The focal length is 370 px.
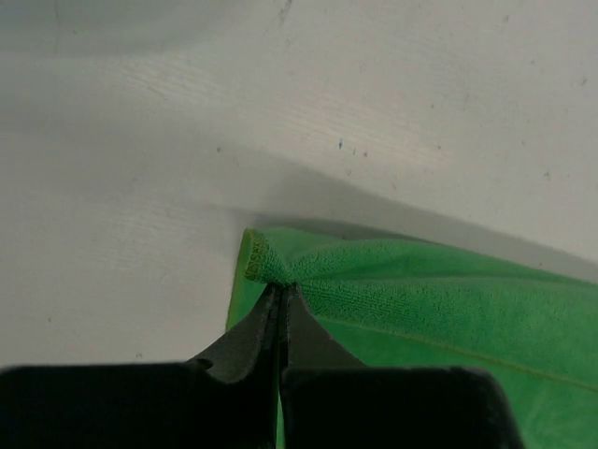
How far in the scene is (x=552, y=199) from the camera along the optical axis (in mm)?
271

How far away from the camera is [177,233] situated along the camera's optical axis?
0.24m

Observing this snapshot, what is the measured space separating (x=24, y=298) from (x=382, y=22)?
0.29m

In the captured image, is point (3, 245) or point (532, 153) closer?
point (3, 245)

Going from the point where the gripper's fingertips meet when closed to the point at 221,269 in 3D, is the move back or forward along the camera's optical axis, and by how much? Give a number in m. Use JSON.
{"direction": "forward", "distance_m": 0.098}

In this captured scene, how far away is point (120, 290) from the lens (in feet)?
0.78

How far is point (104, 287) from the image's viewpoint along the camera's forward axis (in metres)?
0.24

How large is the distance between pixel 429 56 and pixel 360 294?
15.9 cm

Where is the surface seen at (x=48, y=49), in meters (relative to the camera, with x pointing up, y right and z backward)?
(0.099, -0.143, -0.201)

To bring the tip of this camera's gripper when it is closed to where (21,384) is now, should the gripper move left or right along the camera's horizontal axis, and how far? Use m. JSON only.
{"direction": "left", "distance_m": 0.017}

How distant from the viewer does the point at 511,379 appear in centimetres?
29.1

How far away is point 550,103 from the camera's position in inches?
9.93

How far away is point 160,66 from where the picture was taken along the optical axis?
211 mm

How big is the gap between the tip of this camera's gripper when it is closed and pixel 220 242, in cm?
10.6

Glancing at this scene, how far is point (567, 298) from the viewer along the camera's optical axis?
26.6 centimetres

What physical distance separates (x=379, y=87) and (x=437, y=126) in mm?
48

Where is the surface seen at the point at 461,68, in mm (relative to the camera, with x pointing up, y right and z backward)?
(104, 103, -238)

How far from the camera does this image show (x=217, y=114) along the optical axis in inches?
8.75

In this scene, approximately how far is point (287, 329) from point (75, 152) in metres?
0.19

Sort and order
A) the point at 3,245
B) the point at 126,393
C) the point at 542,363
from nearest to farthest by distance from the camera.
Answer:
the point at 126,393 < the point at 3,245 < the point at 542,363

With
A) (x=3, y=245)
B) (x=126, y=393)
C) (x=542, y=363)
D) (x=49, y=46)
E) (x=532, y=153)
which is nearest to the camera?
(x=126, y=393)

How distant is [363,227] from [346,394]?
22.5cm

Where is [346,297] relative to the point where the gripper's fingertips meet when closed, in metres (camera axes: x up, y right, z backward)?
(-0.011, 0.029, -0.038)

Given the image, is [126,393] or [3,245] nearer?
[126,393]

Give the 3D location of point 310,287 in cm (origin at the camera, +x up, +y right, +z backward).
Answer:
(-2.8, 0.3, -17.2)

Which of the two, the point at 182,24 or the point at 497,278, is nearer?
the point at 182,24

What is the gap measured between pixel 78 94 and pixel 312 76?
138 mm
